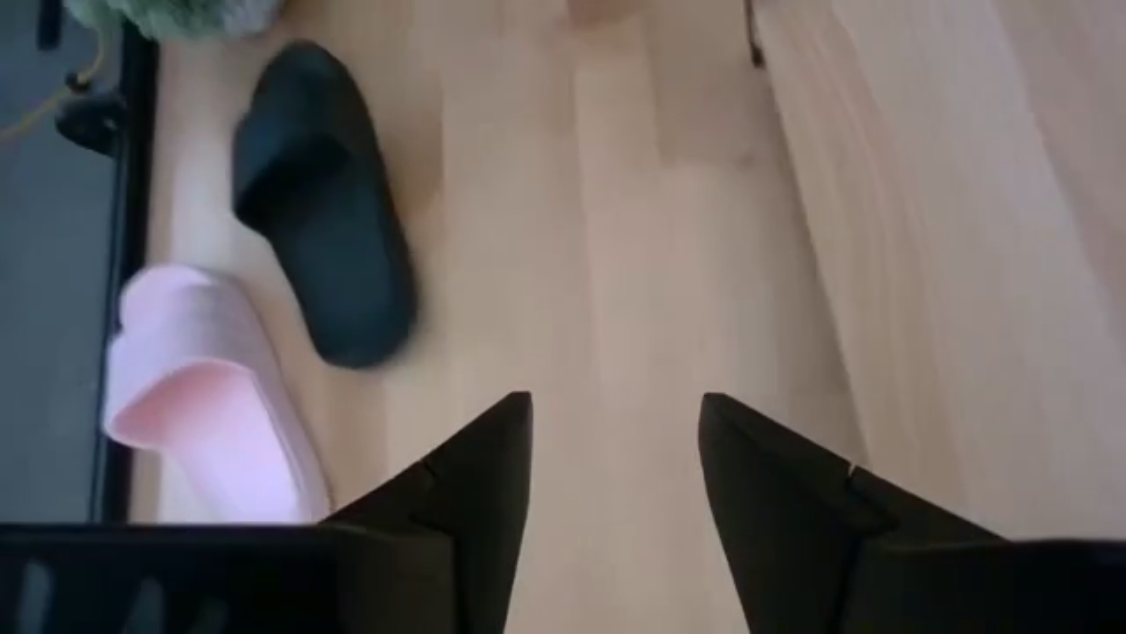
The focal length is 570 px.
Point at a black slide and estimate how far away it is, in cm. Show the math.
Pixel: (314, 203)
Endpoints: (250, 227), (387, 188)
Apparent span = sqrt((387 - 250)^2 + (227 - 188)^2) = 142 px
Actual span: about 9.6 cm
Depth = focal length * actual span / apparent span = 570 * 9.6 / 142 = 38.5 cm
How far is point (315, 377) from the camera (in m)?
0.384
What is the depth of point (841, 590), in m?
0.062
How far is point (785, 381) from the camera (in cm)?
27.7
